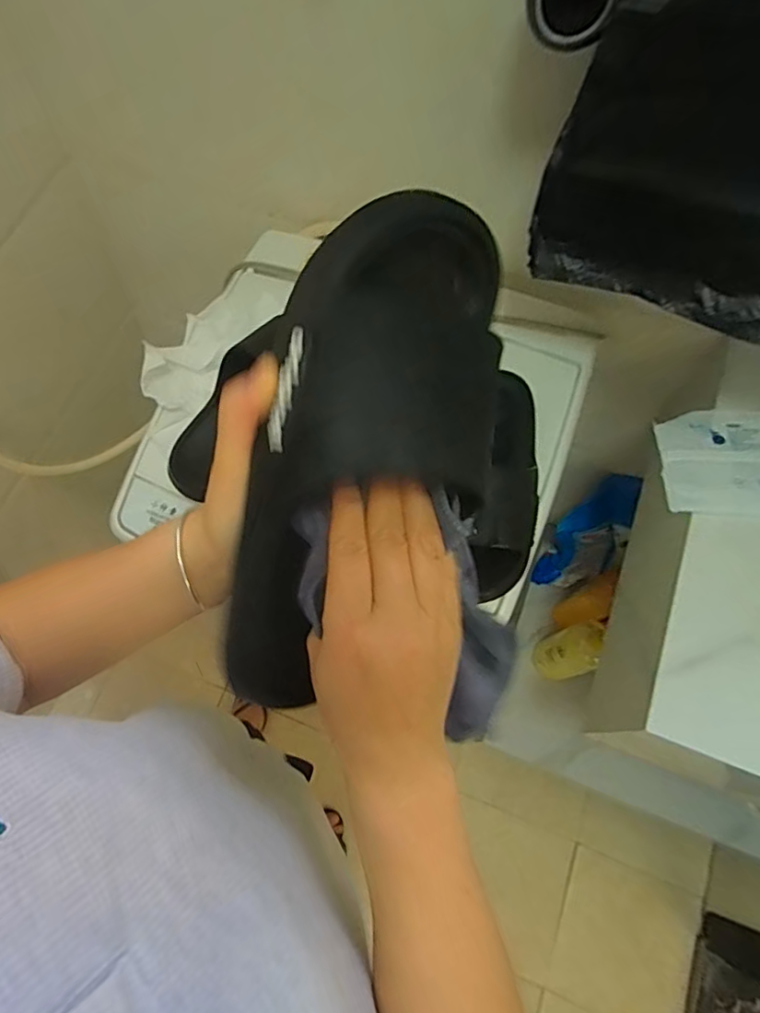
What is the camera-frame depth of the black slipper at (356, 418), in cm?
27.4
